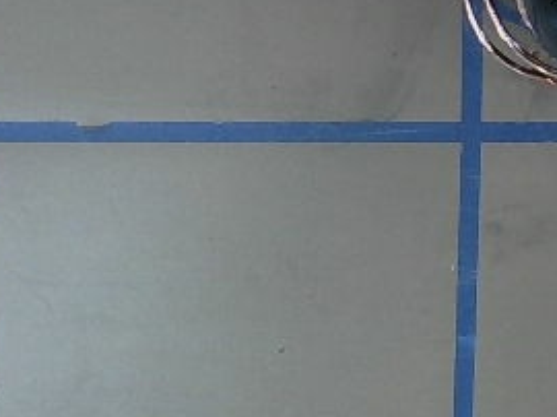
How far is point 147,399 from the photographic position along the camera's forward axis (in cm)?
48.8

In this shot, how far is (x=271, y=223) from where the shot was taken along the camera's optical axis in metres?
0.470

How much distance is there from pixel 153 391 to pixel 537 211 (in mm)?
212

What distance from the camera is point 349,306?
0.472 meters

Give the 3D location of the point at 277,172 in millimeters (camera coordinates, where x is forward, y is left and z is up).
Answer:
(466, 0, 17)

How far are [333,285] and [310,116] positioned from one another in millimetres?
84

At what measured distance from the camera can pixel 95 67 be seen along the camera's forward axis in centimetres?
46.7

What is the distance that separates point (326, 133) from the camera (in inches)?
18.16

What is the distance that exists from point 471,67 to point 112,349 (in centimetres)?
22.6

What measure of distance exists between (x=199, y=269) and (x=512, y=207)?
6.19 inches

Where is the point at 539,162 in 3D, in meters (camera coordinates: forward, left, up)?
(0.453, -0.126, 0.023)

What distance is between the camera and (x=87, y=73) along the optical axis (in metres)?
0.468

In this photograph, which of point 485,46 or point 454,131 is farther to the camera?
point 454,131

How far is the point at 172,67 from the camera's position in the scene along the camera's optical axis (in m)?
0.464

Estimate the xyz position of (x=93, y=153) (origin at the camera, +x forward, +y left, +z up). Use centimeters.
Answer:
(47.3, 8.8, 2.6)

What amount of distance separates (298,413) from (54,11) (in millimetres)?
228

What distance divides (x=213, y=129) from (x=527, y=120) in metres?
0.151

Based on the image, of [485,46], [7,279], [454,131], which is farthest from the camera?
[7,279]

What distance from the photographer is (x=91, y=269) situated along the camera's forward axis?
0.481 meters

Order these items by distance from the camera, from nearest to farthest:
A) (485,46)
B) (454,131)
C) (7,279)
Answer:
(485,46) → (454,131) → (7,279)

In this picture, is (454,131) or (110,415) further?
(110,415)

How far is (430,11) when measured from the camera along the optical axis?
1.472ft
